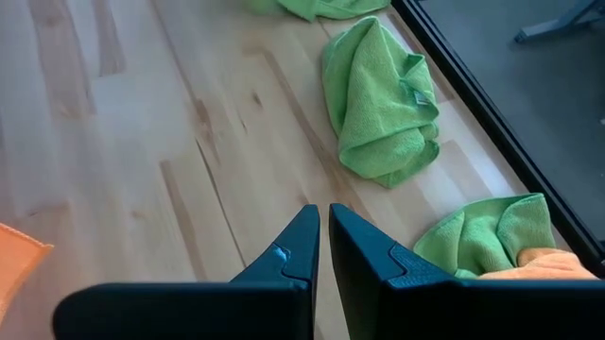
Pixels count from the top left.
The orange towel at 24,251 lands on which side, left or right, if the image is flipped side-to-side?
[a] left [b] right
[b]
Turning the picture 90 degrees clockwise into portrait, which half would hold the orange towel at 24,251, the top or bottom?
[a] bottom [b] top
[b]
